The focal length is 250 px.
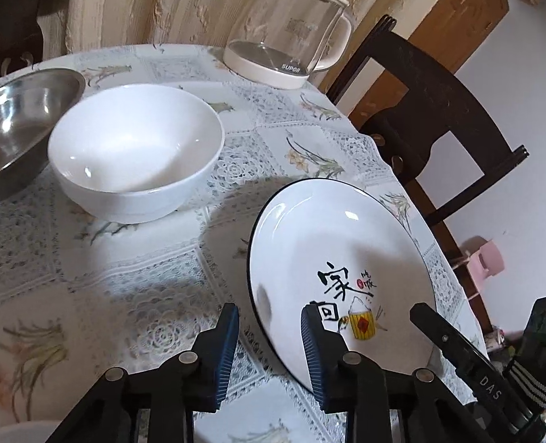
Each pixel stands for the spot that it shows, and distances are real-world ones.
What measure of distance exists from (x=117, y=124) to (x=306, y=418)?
245mm

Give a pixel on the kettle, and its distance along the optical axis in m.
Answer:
(292, 42), 0.346 m

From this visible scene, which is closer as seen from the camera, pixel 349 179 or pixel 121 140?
pixel 121 140

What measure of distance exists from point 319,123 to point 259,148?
0.445 ft

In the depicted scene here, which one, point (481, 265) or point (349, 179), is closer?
point (349, 179)

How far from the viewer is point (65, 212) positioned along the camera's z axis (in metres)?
0.129

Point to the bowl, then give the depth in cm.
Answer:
(135, 151), 17.8 cm

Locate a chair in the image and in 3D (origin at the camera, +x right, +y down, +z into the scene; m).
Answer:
(429, 135), at (0.313, -0.181, 0.408)

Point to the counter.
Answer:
(127, 264)

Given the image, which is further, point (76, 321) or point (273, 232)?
point (273, 232)

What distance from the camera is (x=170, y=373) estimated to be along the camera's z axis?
6.2 centimetres

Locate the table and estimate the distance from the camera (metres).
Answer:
(115, 280), 0.124 metres

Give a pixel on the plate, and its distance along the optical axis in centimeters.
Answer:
(332, 256), 19.5 centimeters

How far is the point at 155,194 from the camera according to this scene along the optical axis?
4.39 inches

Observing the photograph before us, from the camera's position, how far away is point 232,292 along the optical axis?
0.499 feet

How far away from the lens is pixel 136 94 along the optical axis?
0.485 ft

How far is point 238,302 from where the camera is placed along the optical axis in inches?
5.91

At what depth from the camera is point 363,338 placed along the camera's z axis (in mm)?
165

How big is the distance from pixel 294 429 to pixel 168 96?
0.814 feet

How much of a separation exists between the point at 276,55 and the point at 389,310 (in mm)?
410

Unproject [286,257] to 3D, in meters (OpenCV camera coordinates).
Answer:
(0.009, 0.025, 0.171)

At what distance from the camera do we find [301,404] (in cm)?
12.6

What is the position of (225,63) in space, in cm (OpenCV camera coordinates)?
(-7.3, -25.4, 33.2)
